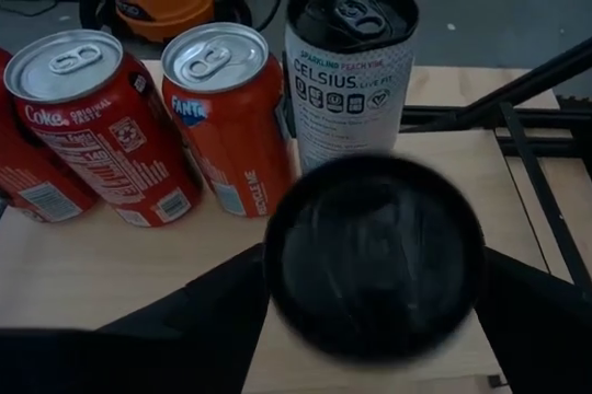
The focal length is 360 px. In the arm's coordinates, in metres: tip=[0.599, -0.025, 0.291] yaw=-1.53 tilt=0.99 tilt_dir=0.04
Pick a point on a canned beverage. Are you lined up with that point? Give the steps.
Canned beverage: at (371, 252)
Where the gripper would land if lowered vertically: (372, 262)
Offset right in the image ≈ -0.002 m
Offset up in the image ≈ -0.007 m, after correcting for the viewing angle (in raw pixels, the point is above the landing spot)
Image right, in the arm's axes = (cos(yaw), sin(yaw)) = (cos(-1.53), sin(-1.53)) = (0.041, -0.999)
Image up, in the arm's axes = (-sin(yaw), cos(yaw)) = (0.999, 0.041)
Move = offset right × image right + offset up × image up = -0.002 × (0.041, -0.999) + (-0.007) × (0.999, 0.041) = (-0.007, 0.002) m
New position = tip + move = (0.599, -0.025) + (-0.007, 0.002) = (0.592, -0.023) m
Length of the move = √((-0.007)² + 0.002²) = 0.007 m
Lined up (within 0.02 m)? 0.007 < 0.02, so yes
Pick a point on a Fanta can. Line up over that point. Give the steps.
Fanta can: at (234, 109)
Where the gripper would land if lowered vertically: (372, 262)
Offset right in the image ≈ -0.062 m
Offset up in the image ≈ 0.093 m
Image right, in the arm's axes = (cos(yaw), sin(yaw)) = (cos(-1.53), sin(-1.53)) = (0.041, -0.999)
Image up, in the arm's axes = (-sin(yaw), cos(yaw)) = (0.999, 0.041)
Move = offset right × image right + offset up × image up = -0.062 × (0.041, -0.999) + 0.093 × (0.999, 0.041) = (0.090, 0.066) m
New position = tip + move = (0.599, -0.025) + (0.090, 0.066) = (0.689, 0.041) m
Length of the move = √(0.090² + 0.066²) = 0.112 m
Lined up already (within 0.02 m)? 0.112 ≥ 0.02, so no
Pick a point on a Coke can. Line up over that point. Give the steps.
Coke can: at (87, 122)
Where the gripper would land if lowered vertically: (372, 262)
Offset right in the image ≈ -0.134 m
Offset up in the image ≈ 0.084 m
Image right, in the arm's axes = (cos(yaw), sin(yaw)) = (cos(-1.53), sin(-1.53)) = (0.041, -0.999)
Image up, in the arm's axes = (-sin(yaw), cos(yaw)) = (0.999, 0.041)
Move = offset right × image right + offset up × image up = -0.134 × (0.041, -0.999) + 0.084 × (0.999, 0.041) = (0.078, 0.137) m
New position = tip + move = (0.599, -0.025) + (0.078, 0.137) = (0.677, 0.112) m
Length of the move = √(0.078² + 0.137²) = 0.158 m
Lined up already (within 0.02 m)? 0.158 ≥ 0.02, so no
